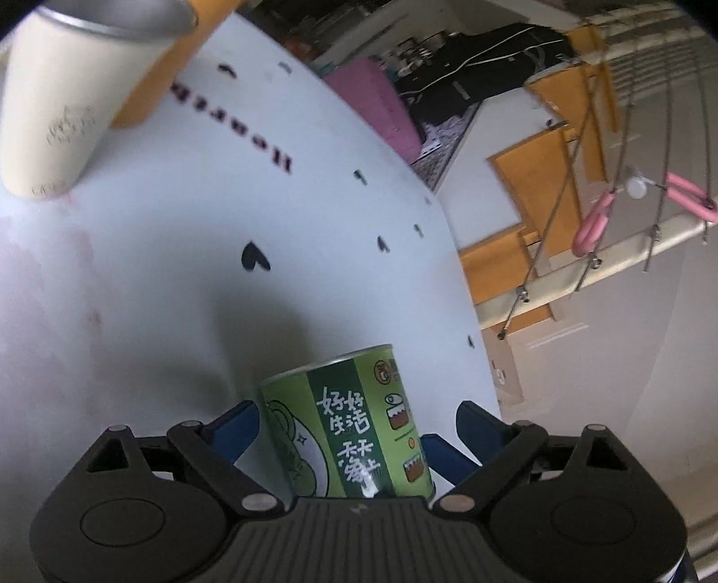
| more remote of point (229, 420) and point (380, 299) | point (380, 299) |
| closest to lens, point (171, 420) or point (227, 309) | point (171, 420) |
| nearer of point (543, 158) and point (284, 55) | point (284, 55) |
